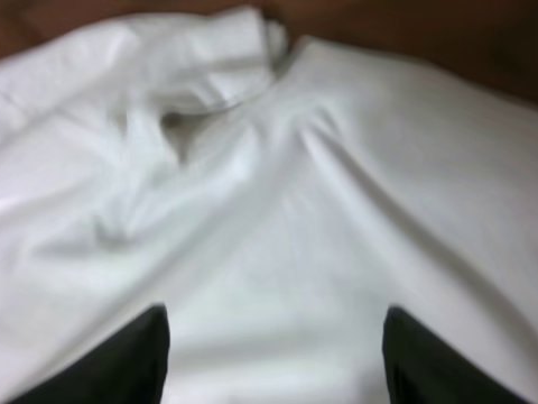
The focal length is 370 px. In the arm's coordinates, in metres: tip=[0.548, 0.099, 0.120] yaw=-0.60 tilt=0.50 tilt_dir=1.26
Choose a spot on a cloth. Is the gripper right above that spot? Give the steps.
Cloth: pixel (290, 213)
Where the gripper would land: (309, 268)
Error right in the picture ~ -0.011 m
Error up in the picture ~ 0.034 m
Picture right, in the arm's axes = (cos(yaw), sin(yaw)) = (cos(-0.60), sin(-0.60)) = (0.825, -0.565)
Picture up, in the arm's axes = (-sin(yaw), cos(yaw)) = (0.565, 0.825)
Move = error right * picture right + error up * picture up = -0.011 * (0.825, -0.565) + 0.034 * (0.565, 0.825) = (0.010, 0.034) m
New position = tip + move = (0.548, 0.099) + (0.010, 0.034) = (0.558, 0.133) m
Length of the move = sqrt(0.010**2 + 0.034**2) = 0.035 m
Lined up (within 0.02 m)? 0.035 >= 0.02, so no
